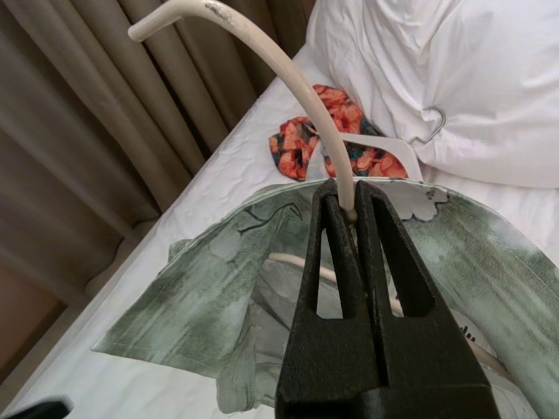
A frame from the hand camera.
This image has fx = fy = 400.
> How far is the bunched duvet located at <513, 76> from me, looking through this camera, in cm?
That's 68.4 cm.
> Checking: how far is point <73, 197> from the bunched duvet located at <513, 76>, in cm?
Approximately 162.1 cm.
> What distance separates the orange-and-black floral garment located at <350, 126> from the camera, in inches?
About 38.7 in from the camera.
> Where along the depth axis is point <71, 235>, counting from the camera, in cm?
176.6 cm, roughly.
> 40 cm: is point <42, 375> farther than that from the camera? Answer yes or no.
Yes.
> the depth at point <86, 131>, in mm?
I'd say 1641 mm.
